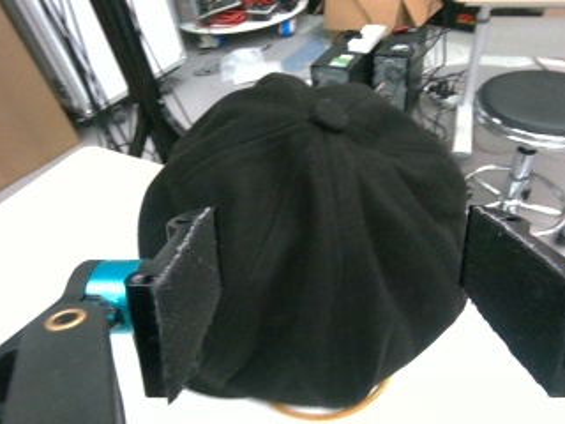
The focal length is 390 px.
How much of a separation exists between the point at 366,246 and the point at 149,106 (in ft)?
4.643

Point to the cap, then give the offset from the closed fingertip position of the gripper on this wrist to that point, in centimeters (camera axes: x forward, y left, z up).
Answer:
(316, 202), offset (7.0, -0.2, 1.1)

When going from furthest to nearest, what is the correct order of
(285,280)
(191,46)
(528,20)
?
(191,46) > (528,20) > (285,280)

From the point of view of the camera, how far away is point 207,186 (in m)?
0.195

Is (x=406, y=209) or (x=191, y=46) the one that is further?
(x=191, y=46)

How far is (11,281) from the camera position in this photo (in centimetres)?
49.8

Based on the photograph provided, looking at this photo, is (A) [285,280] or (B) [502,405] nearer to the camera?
(A) [285,280]

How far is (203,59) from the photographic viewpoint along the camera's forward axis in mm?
2598

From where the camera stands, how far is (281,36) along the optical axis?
2728mm

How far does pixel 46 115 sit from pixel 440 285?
6.888ft

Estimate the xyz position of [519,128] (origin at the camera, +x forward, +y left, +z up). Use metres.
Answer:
(0.844, -0.541, 0.191)

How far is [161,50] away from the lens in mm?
2245

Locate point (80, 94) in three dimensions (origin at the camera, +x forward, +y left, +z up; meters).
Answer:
(1.920, 0.988, 0.576)

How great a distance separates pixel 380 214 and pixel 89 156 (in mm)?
644

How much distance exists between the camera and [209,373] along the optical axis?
0.214 m

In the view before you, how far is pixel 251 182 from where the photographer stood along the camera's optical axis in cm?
19.1

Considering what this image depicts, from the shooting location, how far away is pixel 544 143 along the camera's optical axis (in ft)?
2.726

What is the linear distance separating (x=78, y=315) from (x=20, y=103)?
6.838 feet
